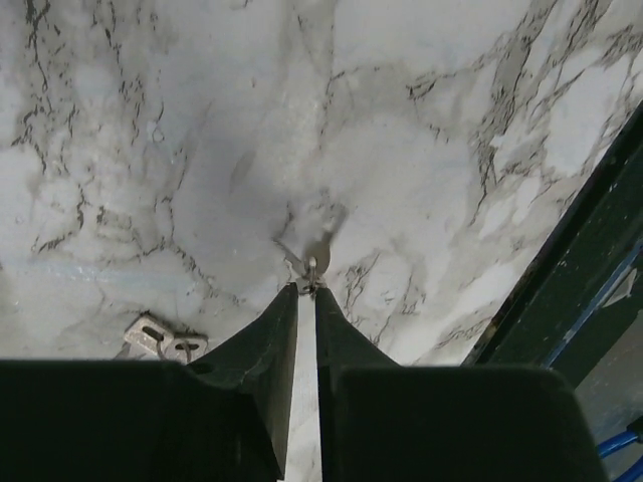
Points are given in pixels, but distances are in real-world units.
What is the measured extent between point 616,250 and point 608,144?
0.091 m

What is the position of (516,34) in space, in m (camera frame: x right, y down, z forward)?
(0.078, -0.085, 0.157)

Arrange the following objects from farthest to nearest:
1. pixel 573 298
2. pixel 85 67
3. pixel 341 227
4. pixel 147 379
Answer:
pixel 573 298
pixel 341 227
pixel 85 67
pixel 147 379

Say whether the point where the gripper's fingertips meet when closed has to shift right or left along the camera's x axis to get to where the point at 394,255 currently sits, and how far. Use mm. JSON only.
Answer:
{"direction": "right", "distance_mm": 42}

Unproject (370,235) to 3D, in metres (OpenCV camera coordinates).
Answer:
(0.022, -0.005, 0.188)

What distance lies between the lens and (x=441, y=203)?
0.628 feet

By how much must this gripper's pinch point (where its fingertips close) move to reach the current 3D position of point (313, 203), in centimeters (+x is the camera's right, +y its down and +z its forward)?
(0.2, -3.7, 2.0)

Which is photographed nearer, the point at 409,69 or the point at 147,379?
the point at 147,379

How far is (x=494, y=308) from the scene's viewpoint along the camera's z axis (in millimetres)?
251

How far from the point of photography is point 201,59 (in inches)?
5.05

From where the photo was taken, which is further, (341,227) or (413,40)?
(341,227)

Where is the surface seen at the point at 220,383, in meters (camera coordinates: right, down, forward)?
(-0.016, 0.022, 0.061)

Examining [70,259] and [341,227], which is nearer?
[70,259]

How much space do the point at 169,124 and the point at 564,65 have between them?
16.8cm

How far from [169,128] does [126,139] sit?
0.049 feet

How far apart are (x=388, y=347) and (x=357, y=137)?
13.4 centimetres

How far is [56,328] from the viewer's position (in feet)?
0.535

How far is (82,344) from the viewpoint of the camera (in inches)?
6.73

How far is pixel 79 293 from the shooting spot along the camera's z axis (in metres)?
0.158

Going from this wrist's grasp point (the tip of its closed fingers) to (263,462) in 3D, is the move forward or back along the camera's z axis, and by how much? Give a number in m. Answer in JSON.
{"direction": "back", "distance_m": 0.071}

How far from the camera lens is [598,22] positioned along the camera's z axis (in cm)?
16.6

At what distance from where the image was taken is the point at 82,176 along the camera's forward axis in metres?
0.135

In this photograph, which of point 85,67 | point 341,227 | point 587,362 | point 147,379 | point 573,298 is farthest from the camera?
point 587,362

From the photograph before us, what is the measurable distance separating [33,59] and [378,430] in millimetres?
142

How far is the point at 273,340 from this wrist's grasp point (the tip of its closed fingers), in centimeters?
5.8

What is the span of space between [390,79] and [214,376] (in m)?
0.128

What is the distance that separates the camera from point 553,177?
0.205m
